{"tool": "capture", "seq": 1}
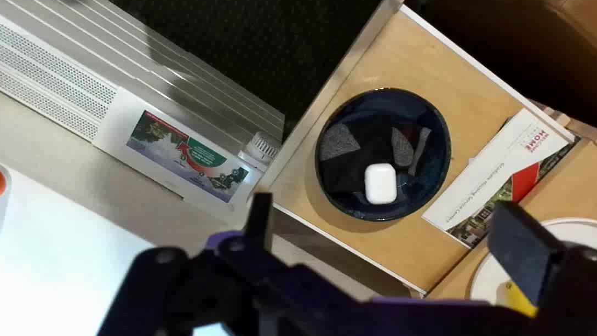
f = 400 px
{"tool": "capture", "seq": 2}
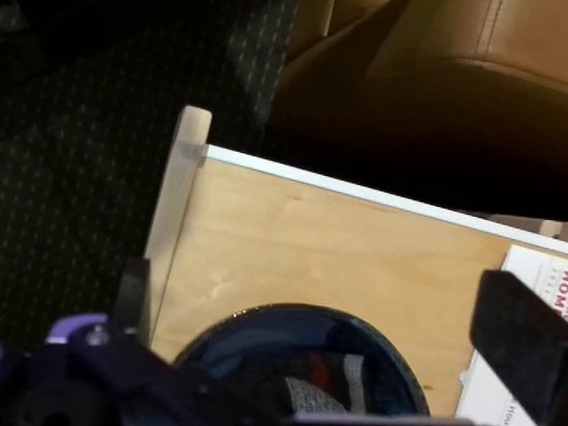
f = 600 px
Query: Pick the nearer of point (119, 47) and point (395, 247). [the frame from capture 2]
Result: Point (395, 247)
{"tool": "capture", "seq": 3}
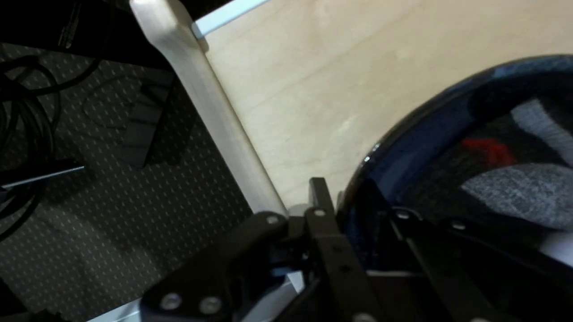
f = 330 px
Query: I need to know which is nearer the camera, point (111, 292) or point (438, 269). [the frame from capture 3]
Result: Point (438, 269)
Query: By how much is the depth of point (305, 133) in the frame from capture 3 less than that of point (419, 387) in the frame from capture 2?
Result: 224 mm
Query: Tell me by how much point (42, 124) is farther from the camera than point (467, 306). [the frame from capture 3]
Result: Approx. 283 mm
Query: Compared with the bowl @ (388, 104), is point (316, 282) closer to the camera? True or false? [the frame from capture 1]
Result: True
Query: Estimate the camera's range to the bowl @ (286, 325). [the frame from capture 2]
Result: Approx. 417 mm
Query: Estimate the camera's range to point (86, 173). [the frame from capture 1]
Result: Approx. 638 mm
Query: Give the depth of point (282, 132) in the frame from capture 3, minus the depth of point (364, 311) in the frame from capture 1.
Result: 117 mm
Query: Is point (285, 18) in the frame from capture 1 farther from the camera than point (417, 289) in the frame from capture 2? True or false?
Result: True
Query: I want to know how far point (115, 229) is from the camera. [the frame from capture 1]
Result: Approx. 570 mm
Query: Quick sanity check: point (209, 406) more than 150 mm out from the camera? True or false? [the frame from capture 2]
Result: False
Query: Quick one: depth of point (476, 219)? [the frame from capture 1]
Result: Approx. 649 mm
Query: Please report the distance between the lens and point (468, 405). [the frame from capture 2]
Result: Approx. 469 mm
